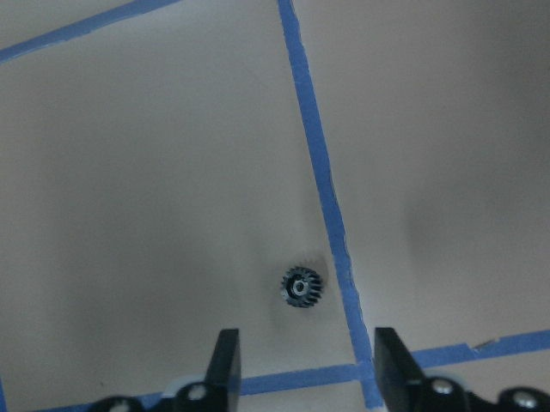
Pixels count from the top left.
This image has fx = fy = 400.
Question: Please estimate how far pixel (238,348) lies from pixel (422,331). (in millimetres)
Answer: About 111 millimetres apart.

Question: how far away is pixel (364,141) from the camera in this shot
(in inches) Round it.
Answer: Pixel (364,141) sits about 9 inches away.

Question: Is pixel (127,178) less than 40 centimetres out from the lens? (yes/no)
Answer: yes

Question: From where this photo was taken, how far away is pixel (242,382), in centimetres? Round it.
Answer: 23 centimetres from the camera.

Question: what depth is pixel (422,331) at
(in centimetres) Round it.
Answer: 22 centimetres from the camera.

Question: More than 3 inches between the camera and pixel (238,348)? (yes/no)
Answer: yes

